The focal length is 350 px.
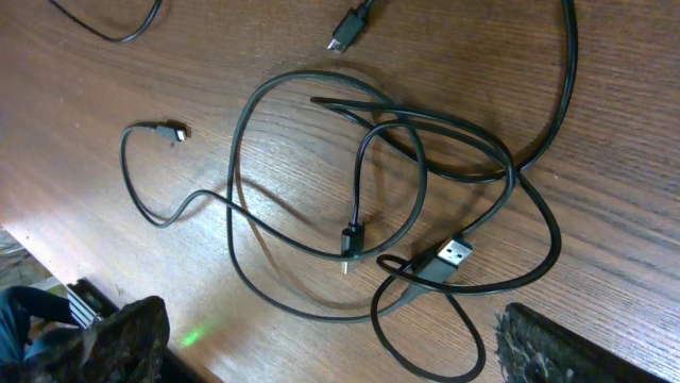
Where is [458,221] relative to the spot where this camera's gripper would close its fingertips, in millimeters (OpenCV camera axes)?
(61, -19, 79)

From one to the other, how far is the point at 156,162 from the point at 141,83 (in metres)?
0.067

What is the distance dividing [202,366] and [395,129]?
0.345 meters

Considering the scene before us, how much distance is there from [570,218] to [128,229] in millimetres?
401

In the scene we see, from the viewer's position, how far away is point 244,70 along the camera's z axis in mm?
220

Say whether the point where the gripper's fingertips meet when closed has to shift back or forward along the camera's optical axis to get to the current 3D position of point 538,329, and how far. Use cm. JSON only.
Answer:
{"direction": "back", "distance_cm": 1.7}

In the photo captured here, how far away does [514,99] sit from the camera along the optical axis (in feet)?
0.476

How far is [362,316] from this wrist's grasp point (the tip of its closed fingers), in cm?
14.1

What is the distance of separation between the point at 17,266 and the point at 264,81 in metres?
2.318

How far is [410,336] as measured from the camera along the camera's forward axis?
210 mm

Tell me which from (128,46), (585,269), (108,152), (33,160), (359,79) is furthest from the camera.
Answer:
(33,160)

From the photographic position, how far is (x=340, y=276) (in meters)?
0.227

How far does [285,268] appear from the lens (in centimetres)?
25.4

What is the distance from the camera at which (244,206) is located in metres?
0.258

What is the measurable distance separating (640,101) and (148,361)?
178 mm

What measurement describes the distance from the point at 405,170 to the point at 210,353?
0.299 m

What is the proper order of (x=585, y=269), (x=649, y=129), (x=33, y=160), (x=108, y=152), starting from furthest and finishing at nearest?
1. (x=33, y=160)
2. (x=108, y=152)
3. (x=585, y=269)
4. (x=649, y=129)

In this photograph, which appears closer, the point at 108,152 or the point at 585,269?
the point at 585,269

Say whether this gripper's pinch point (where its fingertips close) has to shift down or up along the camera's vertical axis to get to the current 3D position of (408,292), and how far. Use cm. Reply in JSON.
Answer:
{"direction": "down", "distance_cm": 2.2}

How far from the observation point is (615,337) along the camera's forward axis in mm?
150

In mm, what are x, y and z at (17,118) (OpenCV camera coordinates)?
(-428, -97, 458)

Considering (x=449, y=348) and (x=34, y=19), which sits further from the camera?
(x=34, y=19)

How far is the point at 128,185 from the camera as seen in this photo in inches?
13.47

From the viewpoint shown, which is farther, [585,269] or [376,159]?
[376,159]

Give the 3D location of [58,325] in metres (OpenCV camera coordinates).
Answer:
(-1.173, 0.565, 1.440)

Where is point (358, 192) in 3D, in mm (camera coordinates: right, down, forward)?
(12, 1, 190)

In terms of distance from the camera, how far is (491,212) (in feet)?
0.494
